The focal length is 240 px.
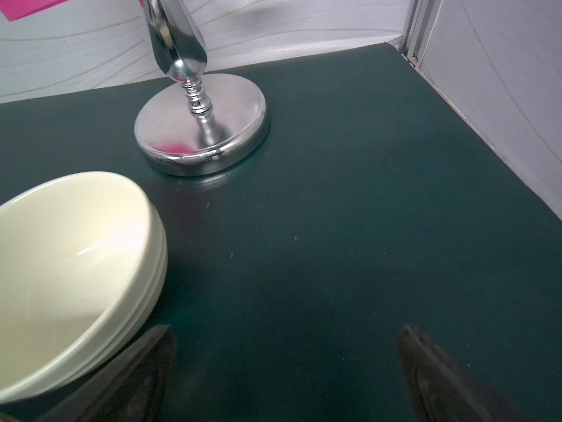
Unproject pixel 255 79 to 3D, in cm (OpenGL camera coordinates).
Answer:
(-3.9, 18.4, -35.1)

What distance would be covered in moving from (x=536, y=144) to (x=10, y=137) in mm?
602

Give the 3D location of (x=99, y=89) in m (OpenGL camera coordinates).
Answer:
(-0.285, 0.178, -0.363)

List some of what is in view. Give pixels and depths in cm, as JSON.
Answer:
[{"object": "cream bowl", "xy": [46, 285], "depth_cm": 15.4}, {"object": "chrome stand", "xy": [203, 124], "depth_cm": 25.8}]

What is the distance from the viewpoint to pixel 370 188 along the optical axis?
221 millimetres

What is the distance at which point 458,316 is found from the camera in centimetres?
15.7

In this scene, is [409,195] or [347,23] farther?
[347,23]

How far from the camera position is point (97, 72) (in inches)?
14.60

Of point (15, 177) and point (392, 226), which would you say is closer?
point (392, 226)

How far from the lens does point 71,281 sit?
0.163 m

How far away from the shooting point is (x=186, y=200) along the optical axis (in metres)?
0.223

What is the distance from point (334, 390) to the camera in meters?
0.138

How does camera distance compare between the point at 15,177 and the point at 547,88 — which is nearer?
the point at 547,88

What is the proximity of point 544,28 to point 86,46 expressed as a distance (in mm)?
555

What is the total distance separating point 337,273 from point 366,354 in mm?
50

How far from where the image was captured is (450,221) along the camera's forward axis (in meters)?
0.199

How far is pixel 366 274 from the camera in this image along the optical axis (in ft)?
0.575

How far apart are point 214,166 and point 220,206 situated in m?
0.046
